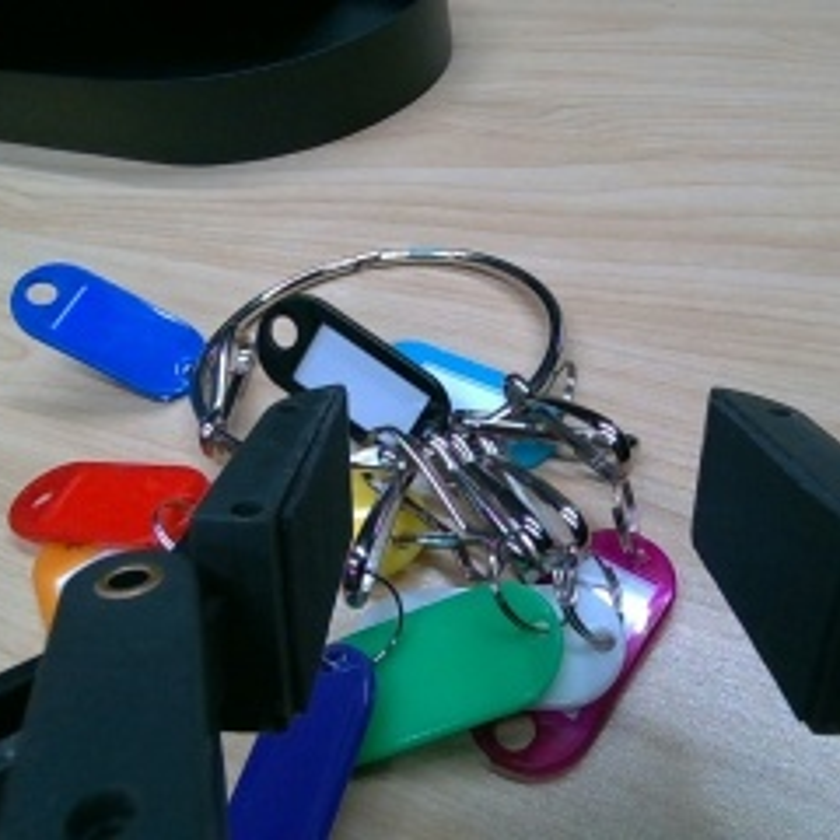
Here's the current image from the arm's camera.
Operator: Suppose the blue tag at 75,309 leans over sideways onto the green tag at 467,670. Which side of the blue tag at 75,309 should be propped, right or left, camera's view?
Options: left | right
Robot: right
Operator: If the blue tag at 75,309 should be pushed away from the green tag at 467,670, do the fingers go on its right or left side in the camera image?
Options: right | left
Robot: right
